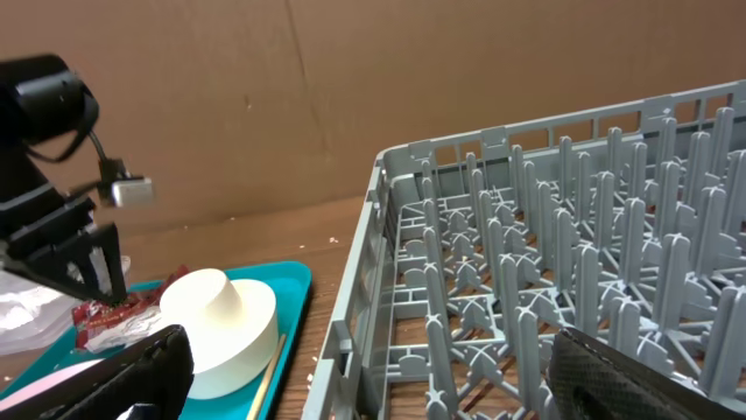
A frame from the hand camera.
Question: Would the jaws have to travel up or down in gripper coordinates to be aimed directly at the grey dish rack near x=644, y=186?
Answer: Move the gripper down.

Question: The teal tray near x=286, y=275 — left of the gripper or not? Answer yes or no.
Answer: yes

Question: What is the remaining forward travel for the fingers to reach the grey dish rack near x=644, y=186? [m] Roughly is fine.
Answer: About 0.31 m.

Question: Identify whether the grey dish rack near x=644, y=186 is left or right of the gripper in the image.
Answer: right

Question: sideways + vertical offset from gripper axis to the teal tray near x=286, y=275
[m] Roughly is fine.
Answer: The gripper should go 0.11 m to the left and 0.20 m down.

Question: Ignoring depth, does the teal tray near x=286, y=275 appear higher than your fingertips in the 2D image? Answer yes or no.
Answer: Yes.

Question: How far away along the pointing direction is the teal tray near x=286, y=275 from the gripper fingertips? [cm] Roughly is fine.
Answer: About 32 cm along the axis.

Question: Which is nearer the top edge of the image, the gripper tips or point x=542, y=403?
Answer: The gripper tips are nearer the top of the image than point x=542, y=403.

